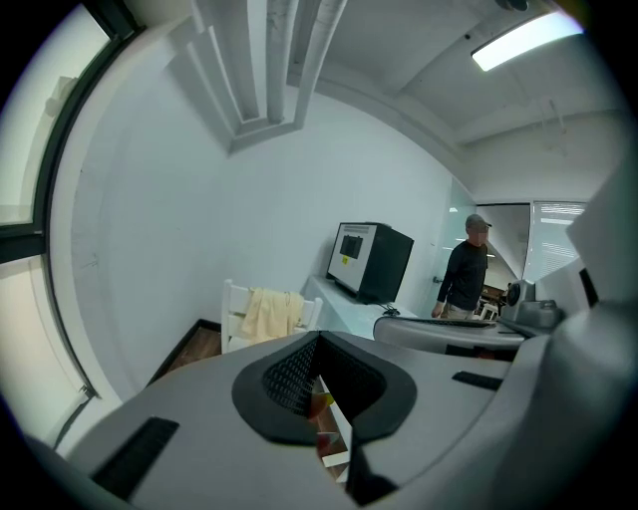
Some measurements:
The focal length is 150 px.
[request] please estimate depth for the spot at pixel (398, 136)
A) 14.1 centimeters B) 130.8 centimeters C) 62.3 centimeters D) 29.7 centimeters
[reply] B
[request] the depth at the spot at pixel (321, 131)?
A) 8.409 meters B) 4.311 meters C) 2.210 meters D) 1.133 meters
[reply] D
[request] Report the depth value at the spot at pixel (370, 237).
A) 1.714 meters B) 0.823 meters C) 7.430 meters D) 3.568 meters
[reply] B
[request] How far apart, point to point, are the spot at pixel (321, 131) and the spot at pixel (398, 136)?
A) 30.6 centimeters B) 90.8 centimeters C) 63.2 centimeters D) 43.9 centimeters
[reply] B
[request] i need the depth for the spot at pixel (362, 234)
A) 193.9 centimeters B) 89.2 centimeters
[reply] B
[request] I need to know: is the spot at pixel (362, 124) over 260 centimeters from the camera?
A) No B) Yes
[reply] A
